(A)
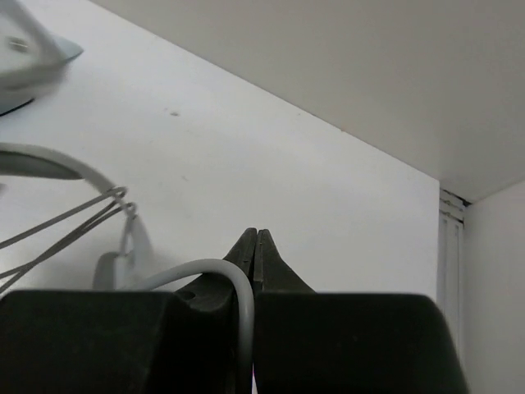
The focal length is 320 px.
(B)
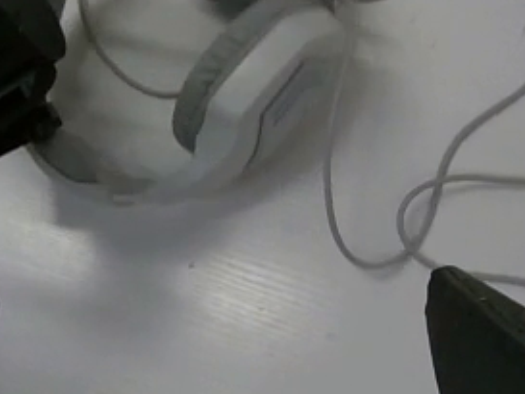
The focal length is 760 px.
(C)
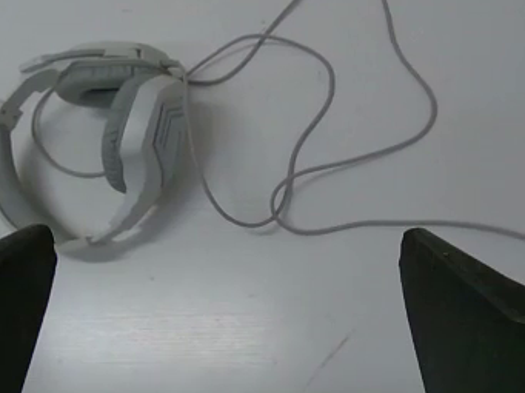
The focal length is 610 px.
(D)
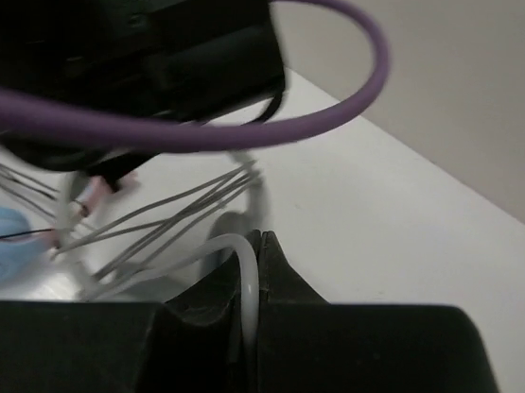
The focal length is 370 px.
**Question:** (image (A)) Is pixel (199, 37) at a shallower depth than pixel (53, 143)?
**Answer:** no

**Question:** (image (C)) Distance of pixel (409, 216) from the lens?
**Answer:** 21.5 inches

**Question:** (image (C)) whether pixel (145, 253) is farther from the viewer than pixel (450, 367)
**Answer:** yes

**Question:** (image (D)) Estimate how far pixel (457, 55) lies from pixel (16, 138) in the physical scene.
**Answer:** 21.6 inches

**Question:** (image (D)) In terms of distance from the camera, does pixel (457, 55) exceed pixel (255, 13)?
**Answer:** yes

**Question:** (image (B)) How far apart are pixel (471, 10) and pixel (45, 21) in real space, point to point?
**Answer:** 11.4 inches

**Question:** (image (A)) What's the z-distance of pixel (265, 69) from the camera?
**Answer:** 22.6 inches

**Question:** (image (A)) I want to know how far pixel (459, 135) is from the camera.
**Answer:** 22.2 inches

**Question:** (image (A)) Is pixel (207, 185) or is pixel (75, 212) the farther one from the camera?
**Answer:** pixel (207, 185)

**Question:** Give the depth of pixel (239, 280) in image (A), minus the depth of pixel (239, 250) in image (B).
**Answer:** -15.6 inches

